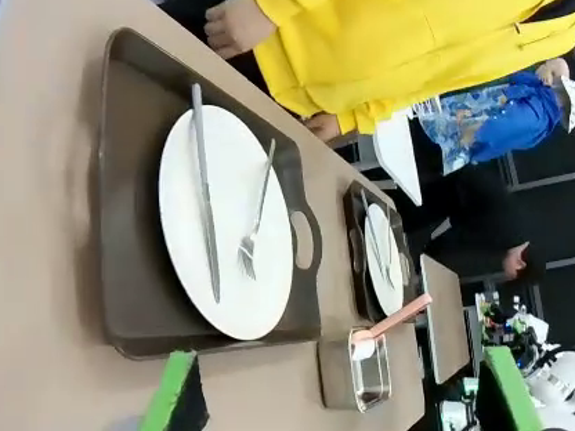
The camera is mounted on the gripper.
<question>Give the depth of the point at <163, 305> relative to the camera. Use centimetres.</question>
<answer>43.4 centimetres</answer>
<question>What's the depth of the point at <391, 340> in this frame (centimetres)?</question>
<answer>106.6 centimetres</answer>
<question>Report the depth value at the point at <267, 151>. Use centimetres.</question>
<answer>67.8 centimetres</answer>
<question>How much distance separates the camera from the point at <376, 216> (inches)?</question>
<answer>41.8 inches</answer>
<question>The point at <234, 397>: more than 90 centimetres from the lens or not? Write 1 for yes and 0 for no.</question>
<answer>0</answer>
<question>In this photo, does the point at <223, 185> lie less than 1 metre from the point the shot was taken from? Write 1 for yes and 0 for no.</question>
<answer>1</answer>
